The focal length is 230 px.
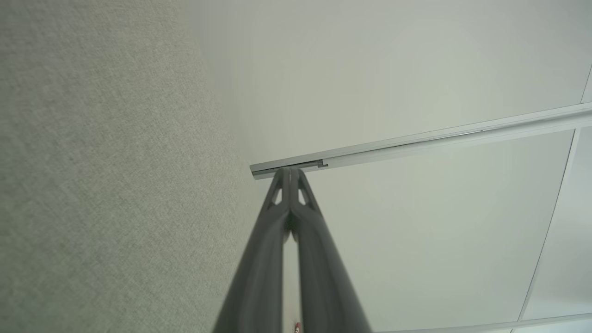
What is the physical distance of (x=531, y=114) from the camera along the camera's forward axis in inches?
24.14

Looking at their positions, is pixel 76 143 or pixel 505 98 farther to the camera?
pixel 505 98

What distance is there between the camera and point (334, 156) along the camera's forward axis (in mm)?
722

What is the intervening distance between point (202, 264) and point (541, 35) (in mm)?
882

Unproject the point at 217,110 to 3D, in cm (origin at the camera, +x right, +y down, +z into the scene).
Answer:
(-11.7, -7.4, 33.8)

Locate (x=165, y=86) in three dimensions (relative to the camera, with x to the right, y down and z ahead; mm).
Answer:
(-136, -77, 233)

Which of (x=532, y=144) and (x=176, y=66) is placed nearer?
(x=176, y=66)

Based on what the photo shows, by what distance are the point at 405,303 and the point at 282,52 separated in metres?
1.14

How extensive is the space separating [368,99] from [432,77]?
0.17 metres

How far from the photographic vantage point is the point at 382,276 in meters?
0.94

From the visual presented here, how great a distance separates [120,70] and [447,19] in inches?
26.76

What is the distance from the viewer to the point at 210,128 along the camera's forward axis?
0.994 ft

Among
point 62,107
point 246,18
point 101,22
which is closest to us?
point 62,107

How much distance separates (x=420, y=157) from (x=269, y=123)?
1.575ft

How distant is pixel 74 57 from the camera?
14.7 cm

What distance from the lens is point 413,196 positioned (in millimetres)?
763

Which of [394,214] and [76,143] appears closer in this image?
[76,143]

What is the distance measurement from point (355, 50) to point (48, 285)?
65.5 centimetres

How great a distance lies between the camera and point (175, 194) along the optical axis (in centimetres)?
21.5

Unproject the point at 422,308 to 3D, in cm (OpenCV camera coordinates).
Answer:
(57.4, 67.9, 100.3)

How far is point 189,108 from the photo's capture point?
0.27m

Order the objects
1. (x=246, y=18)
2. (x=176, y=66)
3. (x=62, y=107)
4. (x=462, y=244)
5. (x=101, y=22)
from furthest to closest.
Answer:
(x=462, y=244)
(x=246, y=18)
(x=176, y=66)
(x=101, y=22)
(x=62, y=107)

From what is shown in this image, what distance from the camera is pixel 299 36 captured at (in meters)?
0.58
